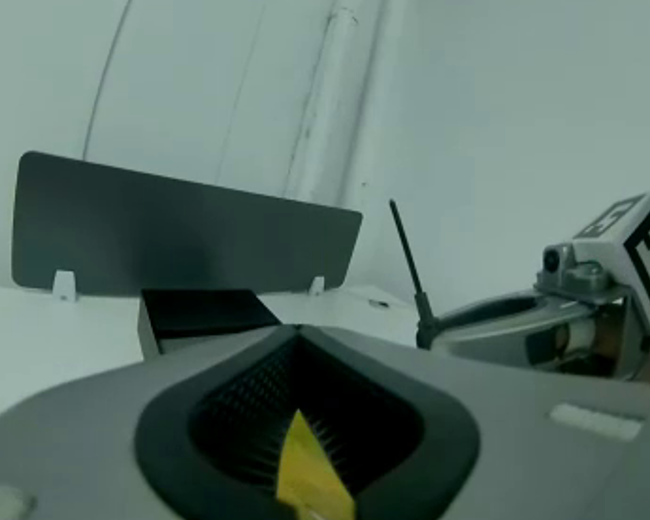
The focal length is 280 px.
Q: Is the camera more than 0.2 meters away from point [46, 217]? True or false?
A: True.
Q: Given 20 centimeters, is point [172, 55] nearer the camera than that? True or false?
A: False.
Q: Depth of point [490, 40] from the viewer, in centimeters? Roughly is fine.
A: 73 centimeters.
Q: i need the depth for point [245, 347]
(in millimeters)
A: 92 millimeters.
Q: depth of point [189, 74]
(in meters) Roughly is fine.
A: 0.49 meters.
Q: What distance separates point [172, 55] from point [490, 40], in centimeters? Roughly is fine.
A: 102 centimeters.
